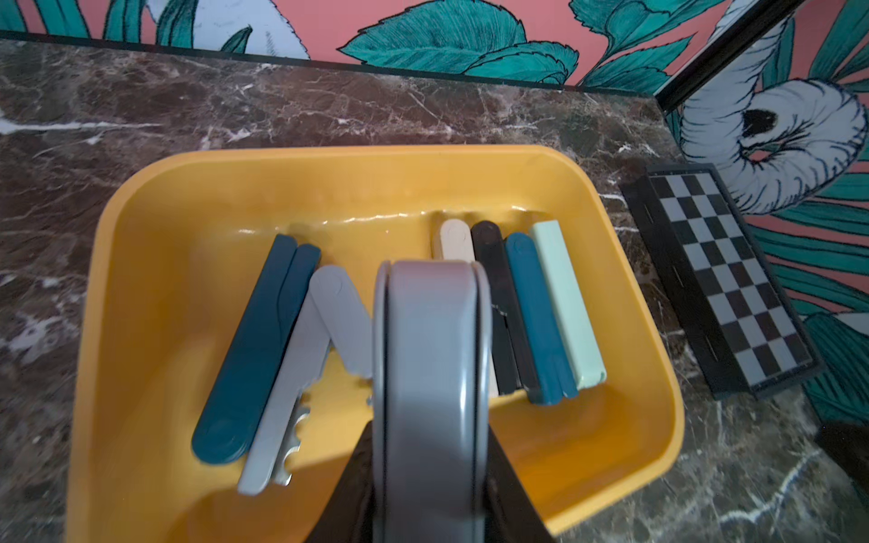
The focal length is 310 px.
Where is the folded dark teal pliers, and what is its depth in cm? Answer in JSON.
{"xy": [255, 348], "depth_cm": 20.0}
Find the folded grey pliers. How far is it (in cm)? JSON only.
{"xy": [432, 357], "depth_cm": 6.9}
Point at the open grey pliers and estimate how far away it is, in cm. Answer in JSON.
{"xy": [291, 376], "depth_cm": 20.3}
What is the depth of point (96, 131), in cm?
24.9
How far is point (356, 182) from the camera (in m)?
0.240
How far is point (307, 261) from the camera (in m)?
0.231
